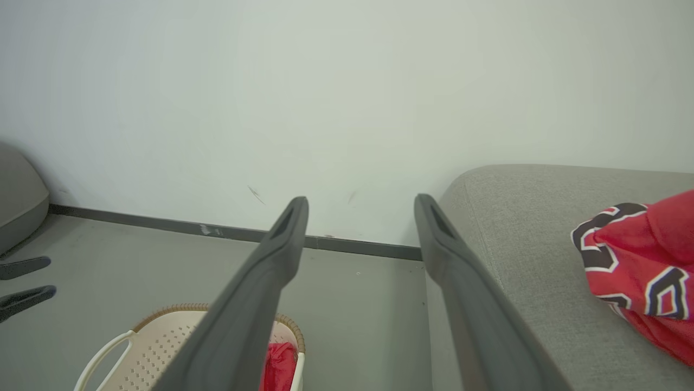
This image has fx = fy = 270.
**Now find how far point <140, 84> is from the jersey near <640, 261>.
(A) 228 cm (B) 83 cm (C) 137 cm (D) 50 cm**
B

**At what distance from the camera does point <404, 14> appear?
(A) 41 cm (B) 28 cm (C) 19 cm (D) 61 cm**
A

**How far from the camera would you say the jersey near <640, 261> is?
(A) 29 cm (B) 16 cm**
B

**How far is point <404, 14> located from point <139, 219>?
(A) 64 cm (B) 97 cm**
B

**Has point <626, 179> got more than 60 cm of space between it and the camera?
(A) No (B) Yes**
A

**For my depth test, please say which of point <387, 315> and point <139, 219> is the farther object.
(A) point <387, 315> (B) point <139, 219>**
B

